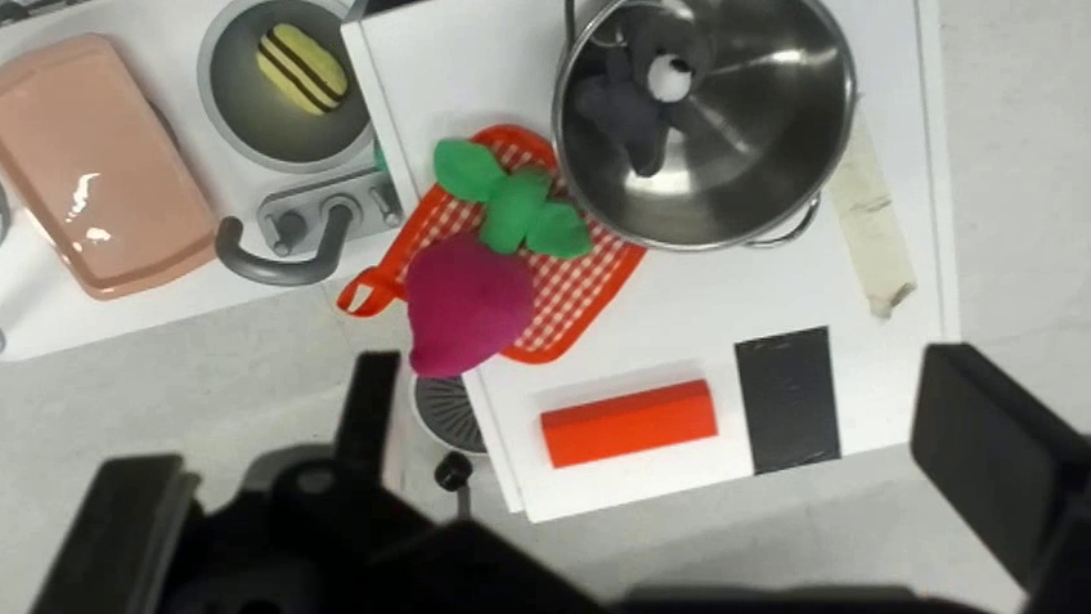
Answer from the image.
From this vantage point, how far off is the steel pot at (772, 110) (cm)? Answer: 40.1 cm.
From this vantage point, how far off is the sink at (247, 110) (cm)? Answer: 82.2 cm.
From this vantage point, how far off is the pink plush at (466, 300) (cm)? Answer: 42.1 cm.
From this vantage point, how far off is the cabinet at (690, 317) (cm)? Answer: 48.0 cm.
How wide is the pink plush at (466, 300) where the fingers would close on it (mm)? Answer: 59 mm.
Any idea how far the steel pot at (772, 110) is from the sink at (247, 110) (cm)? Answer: 54.3 cm.
